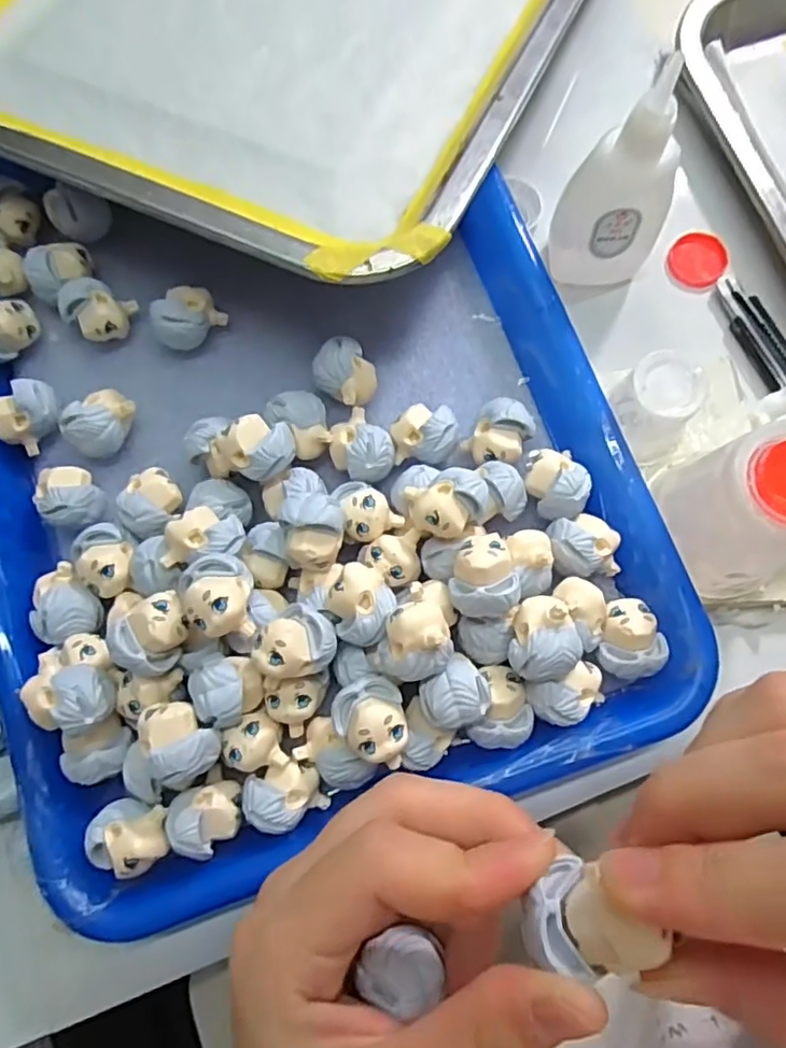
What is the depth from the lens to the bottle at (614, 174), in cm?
25.1
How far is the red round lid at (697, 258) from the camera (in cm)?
29.0
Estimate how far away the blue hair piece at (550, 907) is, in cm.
13.6
